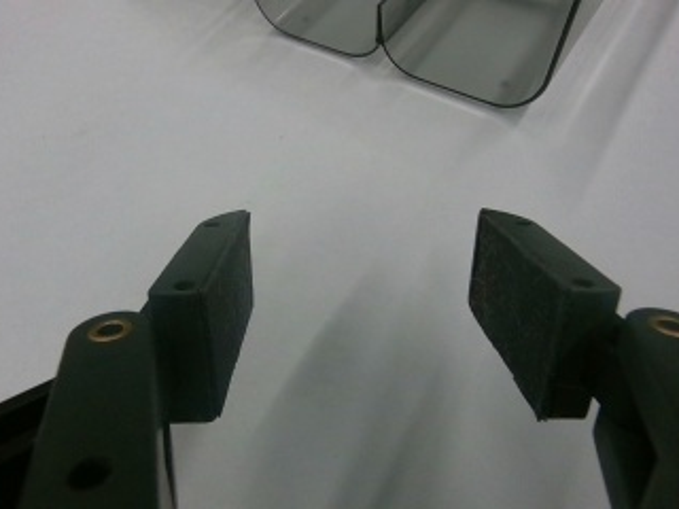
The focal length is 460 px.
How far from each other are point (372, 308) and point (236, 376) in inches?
1.63

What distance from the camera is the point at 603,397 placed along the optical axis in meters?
0.072

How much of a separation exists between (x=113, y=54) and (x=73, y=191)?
78 mm

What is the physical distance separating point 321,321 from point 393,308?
0.067 feet

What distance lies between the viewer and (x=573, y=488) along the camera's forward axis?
0.103 m

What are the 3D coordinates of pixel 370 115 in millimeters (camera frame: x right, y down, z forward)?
(11, -51, 167)

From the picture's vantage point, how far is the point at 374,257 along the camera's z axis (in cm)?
13.7

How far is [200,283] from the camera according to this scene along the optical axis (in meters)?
0.074

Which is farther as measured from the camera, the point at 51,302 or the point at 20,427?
the point at 51,302

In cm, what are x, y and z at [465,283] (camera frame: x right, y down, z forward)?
(3.6, 0.8, 13.1)

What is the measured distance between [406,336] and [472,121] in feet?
0.271

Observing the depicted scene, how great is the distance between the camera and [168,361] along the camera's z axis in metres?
0.074

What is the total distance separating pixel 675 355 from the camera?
6.5 cm

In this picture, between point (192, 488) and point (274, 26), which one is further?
point (274, 26)

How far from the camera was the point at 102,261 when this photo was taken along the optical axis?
0.145 meters

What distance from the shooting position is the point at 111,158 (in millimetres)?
168

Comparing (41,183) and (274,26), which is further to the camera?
(274,26)

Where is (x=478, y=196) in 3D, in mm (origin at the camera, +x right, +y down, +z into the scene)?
(44, -18, 145)

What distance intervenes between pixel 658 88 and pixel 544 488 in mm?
142

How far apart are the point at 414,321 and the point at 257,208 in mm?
63

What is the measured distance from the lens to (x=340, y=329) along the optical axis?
127 mm

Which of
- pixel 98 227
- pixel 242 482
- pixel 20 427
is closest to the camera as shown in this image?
pixel 20 427

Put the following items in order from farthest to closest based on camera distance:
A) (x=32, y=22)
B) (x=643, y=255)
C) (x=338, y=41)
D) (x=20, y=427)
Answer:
(x=32, y=22) → (x=338, y=41) → (x=643, y=255) → (x=20, y=427)
